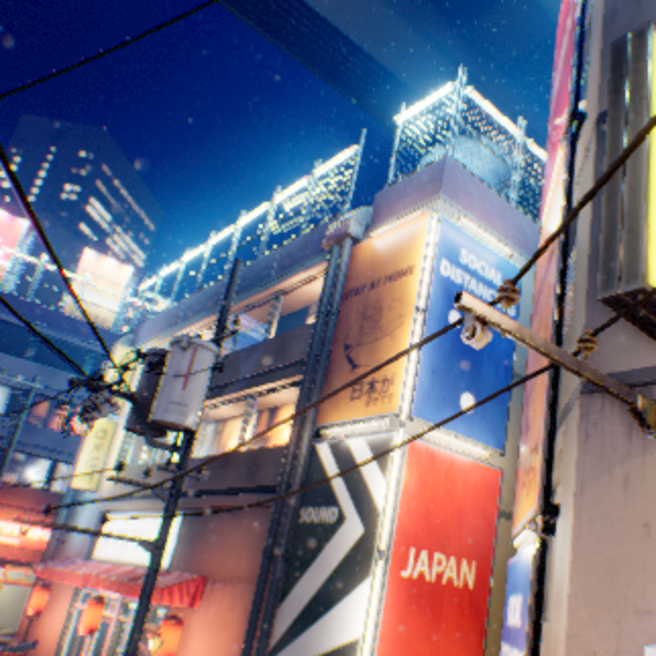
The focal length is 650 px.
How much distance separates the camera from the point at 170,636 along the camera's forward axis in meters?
14.4

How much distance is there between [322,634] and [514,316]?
24.8 feet

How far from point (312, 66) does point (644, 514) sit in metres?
29.5

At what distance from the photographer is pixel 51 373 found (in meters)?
36.5

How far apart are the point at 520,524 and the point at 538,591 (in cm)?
168

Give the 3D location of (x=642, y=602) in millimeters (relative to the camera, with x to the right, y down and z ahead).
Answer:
(2287, 1996, 4314)

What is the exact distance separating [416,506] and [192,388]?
14.7ft

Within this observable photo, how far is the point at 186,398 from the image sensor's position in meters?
12.0

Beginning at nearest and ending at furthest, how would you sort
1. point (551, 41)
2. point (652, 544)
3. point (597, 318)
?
point (652, 544) < point (597, 318) < point (551, 41)

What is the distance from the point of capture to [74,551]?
23748 millimetres

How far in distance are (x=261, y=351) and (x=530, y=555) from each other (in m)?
12.5

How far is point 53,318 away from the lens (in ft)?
122

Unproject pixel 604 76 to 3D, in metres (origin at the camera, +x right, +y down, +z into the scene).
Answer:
(3.01, -2.71, 6.79)

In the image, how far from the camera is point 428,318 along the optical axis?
12483mm

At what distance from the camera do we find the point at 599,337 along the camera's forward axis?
5.53 metres

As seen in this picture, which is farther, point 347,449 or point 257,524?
point 257,524

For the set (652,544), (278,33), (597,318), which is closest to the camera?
(652,544)

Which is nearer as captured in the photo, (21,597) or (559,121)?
(559,121)

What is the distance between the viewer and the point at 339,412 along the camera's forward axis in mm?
13164

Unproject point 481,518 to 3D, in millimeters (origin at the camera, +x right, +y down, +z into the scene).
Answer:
(3038, 3730, 12181)

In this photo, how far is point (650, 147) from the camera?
4.83 m

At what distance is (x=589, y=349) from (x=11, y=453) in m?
25.4

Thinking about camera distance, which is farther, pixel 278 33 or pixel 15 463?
pixel 15 463
